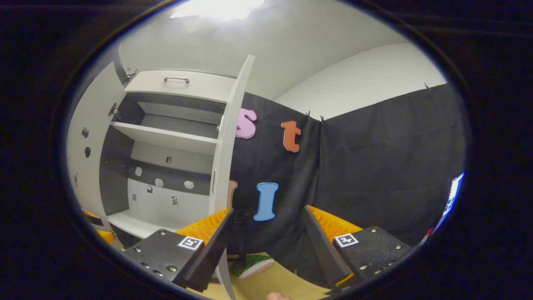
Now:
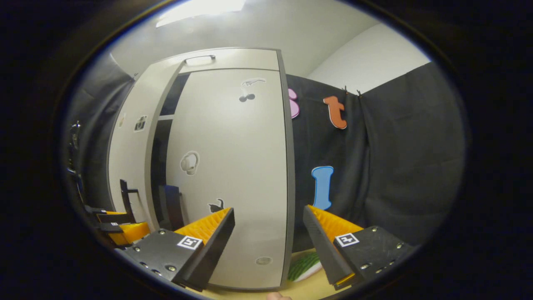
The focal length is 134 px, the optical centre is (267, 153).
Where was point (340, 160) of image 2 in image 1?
[286, 179]
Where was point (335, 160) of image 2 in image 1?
[281, 179]
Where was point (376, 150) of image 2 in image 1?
[325, 173]
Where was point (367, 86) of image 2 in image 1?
[330, 113]
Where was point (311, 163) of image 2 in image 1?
[257, 179]
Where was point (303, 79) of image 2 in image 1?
[269, 102]
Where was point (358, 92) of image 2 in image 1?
[321, 118]
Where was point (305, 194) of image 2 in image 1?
[250, 204]
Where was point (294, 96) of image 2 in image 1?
[254, 117]
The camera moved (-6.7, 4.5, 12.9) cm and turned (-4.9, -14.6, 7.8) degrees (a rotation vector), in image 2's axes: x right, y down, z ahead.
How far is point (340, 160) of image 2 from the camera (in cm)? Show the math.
Same point in image 1: (286, 179)
Lens distortion: too large to triangulate
Depth ~ 75.6 cm
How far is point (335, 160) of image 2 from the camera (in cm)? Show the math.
Same point in image 1: (281, 179)
Lens distortion: too large to triangulate
Depth ~ 74.8 cm
